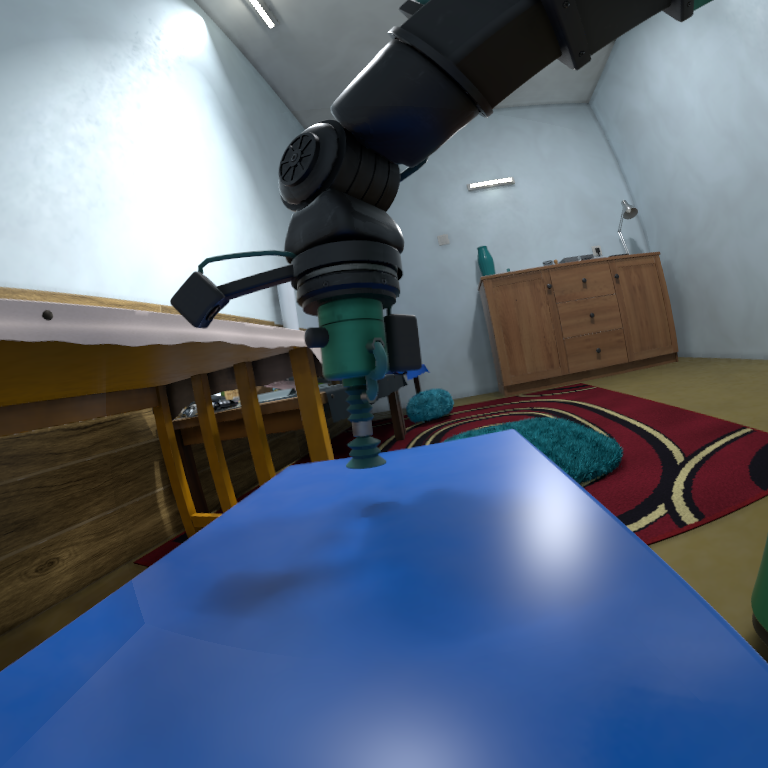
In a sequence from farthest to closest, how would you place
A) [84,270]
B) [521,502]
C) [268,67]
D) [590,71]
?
[590,71]
[268,67]
[84,270]
[521,502]

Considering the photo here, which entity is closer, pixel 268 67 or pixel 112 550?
pixel 112 550

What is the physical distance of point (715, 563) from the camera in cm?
26.8

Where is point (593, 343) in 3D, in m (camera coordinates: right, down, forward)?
(1.388, -0.268, 2.054)

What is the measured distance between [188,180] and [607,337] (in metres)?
2.48

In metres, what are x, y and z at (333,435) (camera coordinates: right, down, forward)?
(-0.291, 0.297, 2.011)

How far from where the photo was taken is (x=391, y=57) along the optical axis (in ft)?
0.44

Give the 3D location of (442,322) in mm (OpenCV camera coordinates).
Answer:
(449, -472, 2663)

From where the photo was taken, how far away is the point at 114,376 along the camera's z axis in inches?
16.19

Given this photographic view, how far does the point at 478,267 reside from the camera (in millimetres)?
2567

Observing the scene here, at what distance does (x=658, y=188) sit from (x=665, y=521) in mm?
2695

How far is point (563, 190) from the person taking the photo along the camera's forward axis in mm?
2350

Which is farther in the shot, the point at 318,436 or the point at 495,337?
the point at 495,337

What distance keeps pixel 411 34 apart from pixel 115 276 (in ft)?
3.09

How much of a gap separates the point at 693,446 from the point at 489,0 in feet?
3.06

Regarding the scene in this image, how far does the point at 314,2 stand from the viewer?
3.675ft

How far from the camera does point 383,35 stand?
58.31 inches

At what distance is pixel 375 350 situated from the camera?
7.47 inches

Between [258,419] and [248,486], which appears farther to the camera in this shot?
[248,486]

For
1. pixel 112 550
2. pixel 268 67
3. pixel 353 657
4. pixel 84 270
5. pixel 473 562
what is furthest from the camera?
pixel 268 67

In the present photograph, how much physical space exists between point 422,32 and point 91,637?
33.3 cm

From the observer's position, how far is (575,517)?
13.6 centimetres

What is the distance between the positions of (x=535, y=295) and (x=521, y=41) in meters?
2.24
